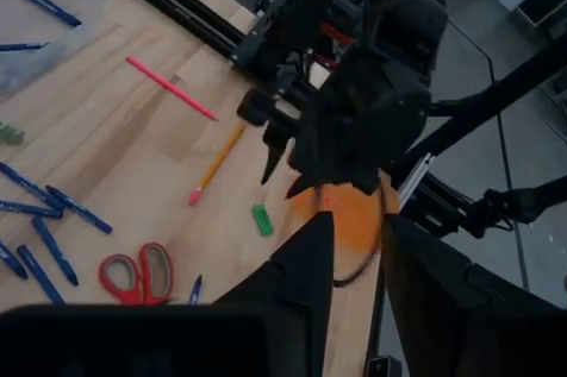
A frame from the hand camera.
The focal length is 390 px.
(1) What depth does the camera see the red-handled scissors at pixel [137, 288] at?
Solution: 444 mm
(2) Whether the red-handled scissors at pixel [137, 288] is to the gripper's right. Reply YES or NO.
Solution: NO
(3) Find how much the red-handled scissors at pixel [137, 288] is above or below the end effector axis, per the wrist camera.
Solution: 229 mm down
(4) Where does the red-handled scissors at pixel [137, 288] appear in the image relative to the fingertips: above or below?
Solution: below
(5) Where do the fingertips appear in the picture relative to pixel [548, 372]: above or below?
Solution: above
